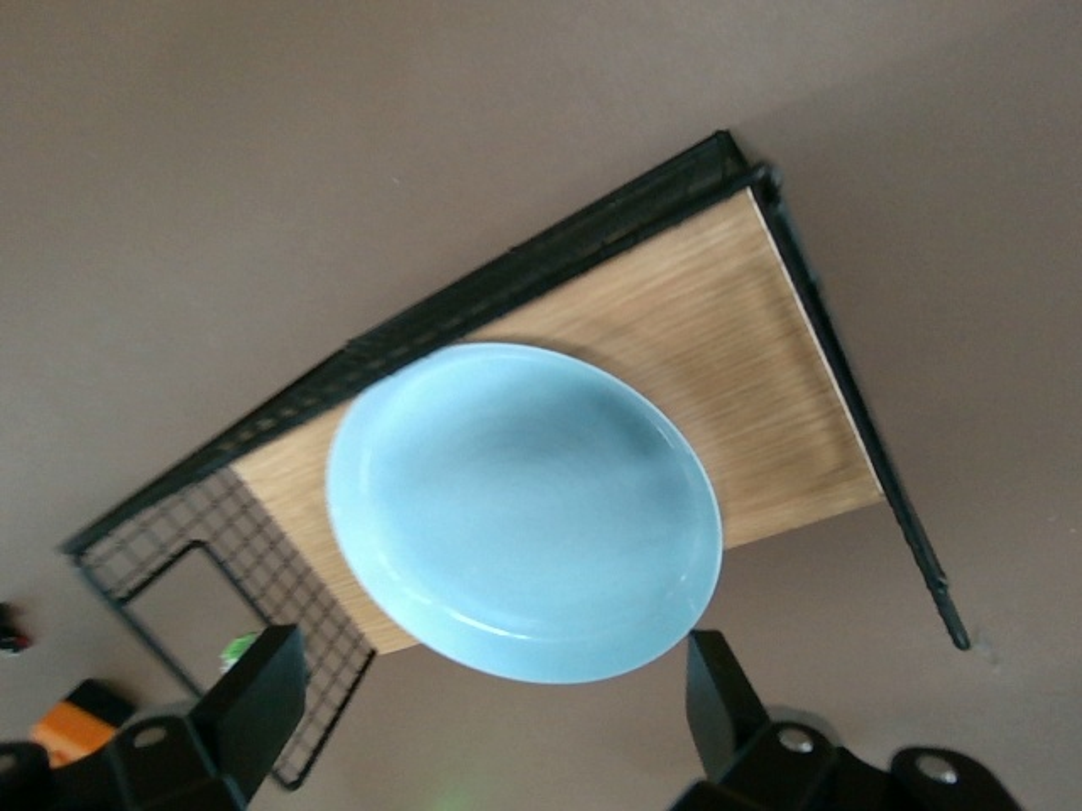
the pale blue plate width, estimated: 7 inches
camera range to the pale blue plate: 12 inches
